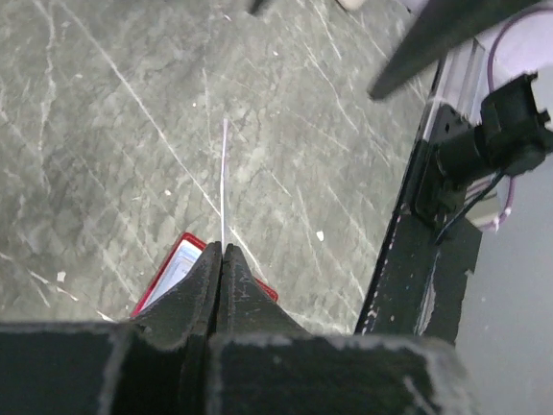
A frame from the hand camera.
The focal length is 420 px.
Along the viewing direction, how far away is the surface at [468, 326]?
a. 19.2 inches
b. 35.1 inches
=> a
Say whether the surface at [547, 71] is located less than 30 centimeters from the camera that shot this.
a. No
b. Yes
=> a
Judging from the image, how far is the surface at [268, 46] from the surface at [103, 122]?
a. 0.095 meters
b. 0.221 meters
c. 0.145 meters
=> b
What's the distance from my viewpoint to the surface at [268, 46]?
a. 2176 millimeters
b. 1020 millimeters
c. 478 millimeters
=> c
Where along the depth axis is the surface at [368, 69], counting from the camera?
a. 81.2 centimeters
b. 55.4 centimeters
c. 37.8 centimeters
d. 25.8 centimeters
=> b
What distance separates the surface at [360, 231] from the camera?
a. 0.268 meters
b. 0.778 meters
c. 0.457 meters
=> c
